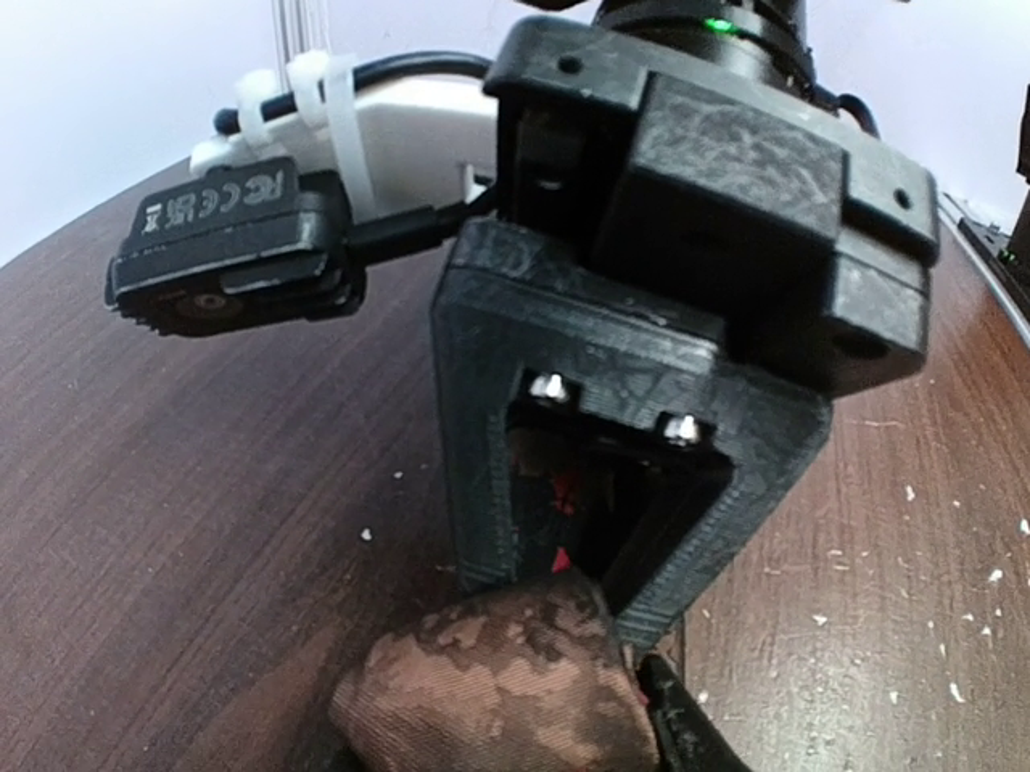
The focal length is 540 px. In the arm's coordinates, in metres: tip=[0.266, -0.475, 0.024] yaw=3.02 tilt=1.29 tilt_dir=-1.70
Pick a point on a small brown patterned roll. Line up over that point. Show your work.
Small brown patterned roll: pixel (490, 684)
Going straight down, the gripper lands at: (534, 682)
Gap right in the image ~ -0.005 m
Gap up in the image ~ -0.014 m
Image right, in the arm's axes = (cos(yaw), sin(yaw)) = (cos(3.02), sin(3.02)) = (-0.993, 0.121)
Image up, in the arm's axes = (-sin(yaw), cos(yaw)) = (-0.121, -0.993)
Move = gap right * image right + gap up * image up = -0.005 * (-0.993, 0.121) + (-0.014) * (-0.121, -0.993) = (0.007, 0.013) m
New position = tip + move = (0.266, -0.475) + (0.007, 0.013) = (0.273, -0.462) m
Length of the move = sqrt(0.007**2 + 0.013**2) = 0.015 m
Lined up already (within 0.02 m)? 0.015 < 0.02, so yes
